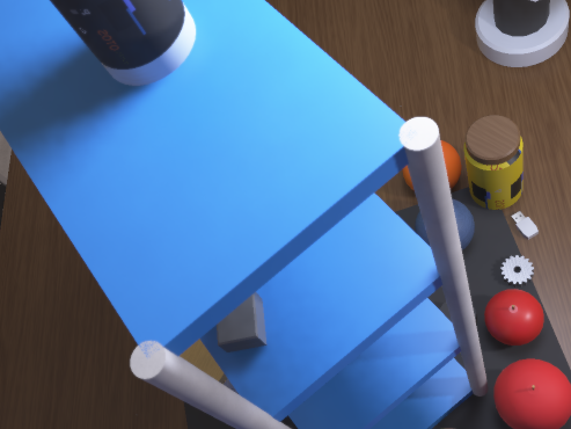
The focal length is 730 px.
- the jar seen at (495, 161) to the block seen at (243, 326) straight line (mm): 400
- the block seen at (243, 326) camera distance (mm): 485
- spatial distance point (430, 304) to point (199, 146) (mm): 347
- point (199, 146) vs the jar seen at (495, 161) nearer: point (199, 146)
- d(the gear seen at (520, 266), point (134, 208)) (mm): 569
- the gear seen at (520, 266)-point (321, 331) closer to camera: point (321, 331)
